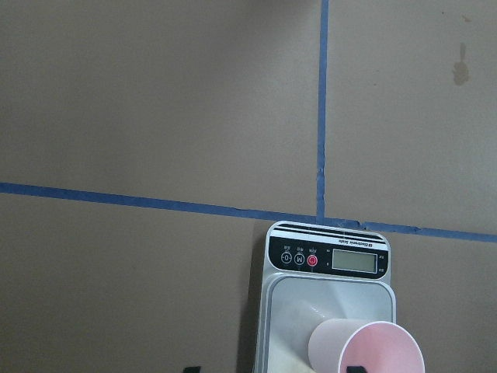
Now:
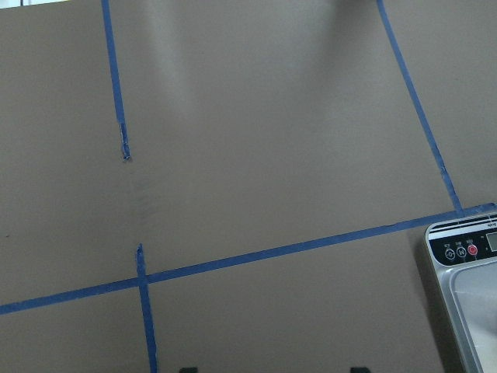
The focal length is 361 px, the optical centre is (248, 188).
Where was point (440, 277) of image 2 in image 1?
[265, 278]
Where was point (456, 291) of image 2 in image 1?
[272, 296]
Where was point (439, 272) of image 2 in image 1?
[266, 272]
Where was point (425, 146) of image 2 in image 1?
[312, 141]
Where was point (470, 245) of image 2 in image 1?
[312, 255]
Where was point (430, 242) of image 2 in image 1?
[271, 238]
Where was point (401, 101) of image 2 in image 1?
[307, 86]
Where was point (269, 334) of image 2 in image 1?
[54, 282]
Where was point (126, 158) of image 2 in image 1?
out of view
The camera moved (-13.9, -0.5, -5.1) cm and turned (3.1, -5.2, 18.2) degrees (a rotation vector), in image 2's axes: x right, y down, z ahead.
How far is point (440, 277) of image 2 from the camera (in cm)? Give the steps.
In image 1: (265, 278)
Lens distortion: small
Without the rotation = (265, 278) rotated by (-3.1, 5.2, -18.2) degrees = (329, 285)
Parallax in x = 329 − 440 = -111 px
Pixels from centre = 329 − 248 = 81 px
Depth = (focal length × move right − pixels from centre × move ahead) / parallax = (361 × (-13.9) − 81 × (-5.1)) / (-111) = (-5017.9 − (-413.1)) / (-111) = -4604.8 / (-111) = 41.5 cm
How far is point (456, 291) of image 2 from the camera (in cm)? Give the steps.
In image 1: (272, 296)
Lens distortion: small
Without the rotation = (272, 296) rotated by (-3.1, 5.2, -18.2) degrees = (342, 300)
Parallax in x = 342 − 456 = -114 px
Pixels from centre = 342 − 248 = 94 px
Depth = (focal length × move right − pixels from centre × move ahead) / parallax = (361 × (-13.9) − 94 × (-5.1)) / (-114) = (-5017.9 − (-479.4)) / (-114) = -4538.5 / (-114) = 39.8 cm
